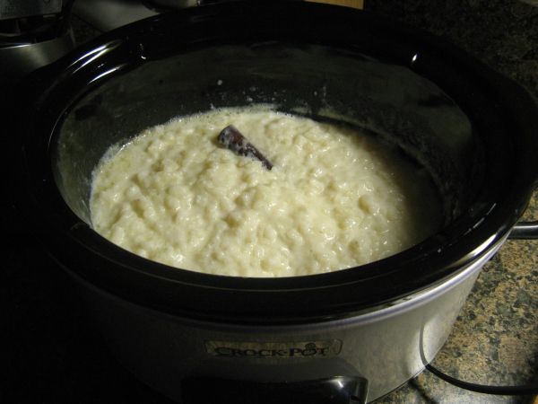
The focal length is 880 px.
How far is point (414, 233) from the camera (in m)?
0.657
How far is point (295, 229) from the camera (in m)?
0.639
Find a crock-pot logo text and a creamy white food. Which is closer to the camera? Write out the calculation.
Crock-pot logo text: at (273, 348), depth ≈ 50.0 cm
Creamy white food: at (260, 203), depth ≈ 65.6 cm
Comparison: 50.0 < 65.6
Closer: crock-pot logo text
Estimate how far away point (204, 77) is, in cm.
73.6
